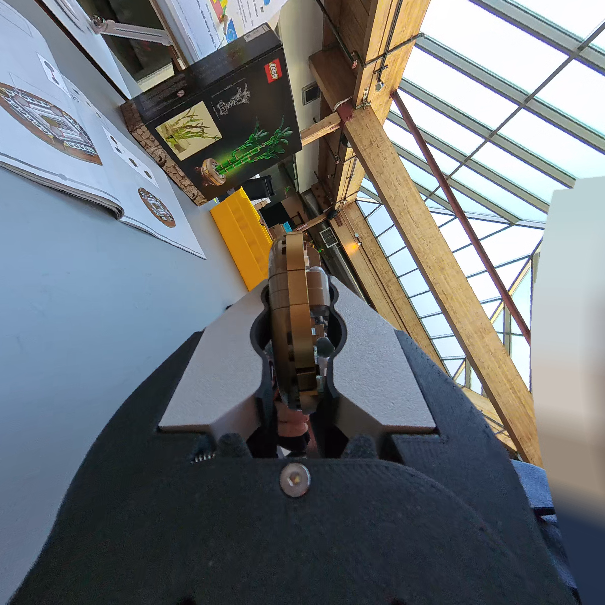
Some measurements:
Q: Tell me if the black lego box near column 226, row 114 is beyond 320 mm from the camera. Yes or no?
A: Yes
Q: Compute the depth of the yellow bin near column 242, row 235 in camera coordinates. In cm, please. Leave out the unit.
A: 64.6
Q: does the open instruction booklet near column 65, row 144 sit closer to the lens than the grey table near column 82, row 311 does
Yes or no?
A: No
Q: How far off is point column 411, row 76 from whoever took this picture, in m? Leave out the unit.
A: 4.494
